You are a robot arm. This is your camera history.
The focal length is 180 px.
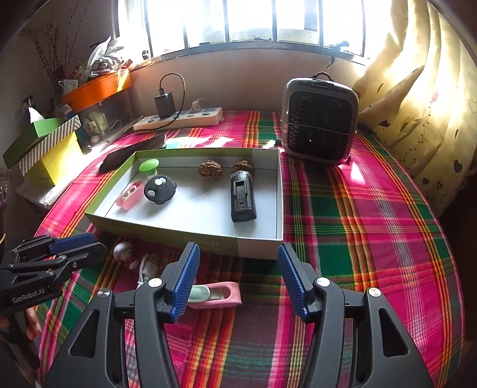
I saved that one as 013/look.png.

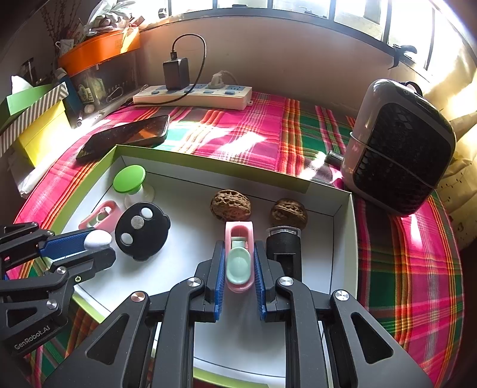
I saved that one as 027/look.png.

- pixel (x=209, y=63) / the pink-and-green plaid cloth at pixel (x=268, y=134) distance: 315 millimetres
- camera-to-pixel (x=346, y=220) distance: 126 millimetres
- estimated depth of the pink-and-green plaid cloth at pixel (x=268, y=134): 246 millimetres
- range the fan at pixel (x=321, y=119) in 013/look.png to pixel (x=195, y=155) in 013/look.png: 194 millimetres
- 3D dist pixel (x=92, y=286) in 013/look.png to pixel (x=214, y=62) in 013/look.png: 609 millimetres
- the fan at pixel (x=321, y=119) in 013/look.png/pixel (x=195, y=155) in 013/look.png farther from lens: pixel (x=195, y=155) in 013/look.png
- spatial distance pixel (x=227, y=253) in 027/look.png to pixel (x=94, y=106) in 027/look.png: 548 millimetres
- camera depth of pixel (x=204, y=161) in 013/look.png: 275 millimetres
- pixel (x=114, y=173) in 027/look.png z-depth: 176 millimetres
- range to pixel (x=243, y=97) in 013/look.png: 506 millimetres
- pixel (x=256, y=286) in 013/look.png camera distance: 151 millimetres
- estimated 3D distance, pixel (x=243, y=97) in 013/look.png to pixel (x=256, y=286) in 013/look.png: 532 millimetres
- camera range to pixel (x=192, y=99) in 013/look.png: 539 millimetres
